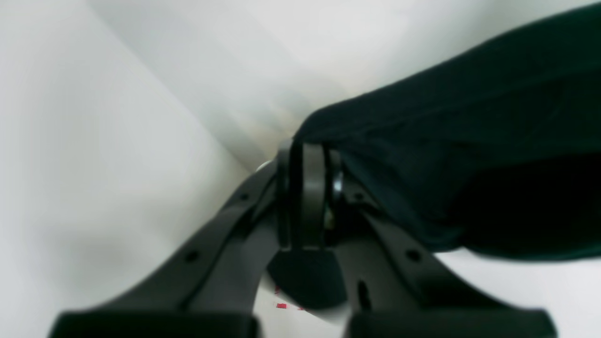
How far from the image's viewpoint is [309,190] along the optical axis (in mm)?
93

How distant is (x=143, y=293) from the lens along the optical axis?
5.3 cm
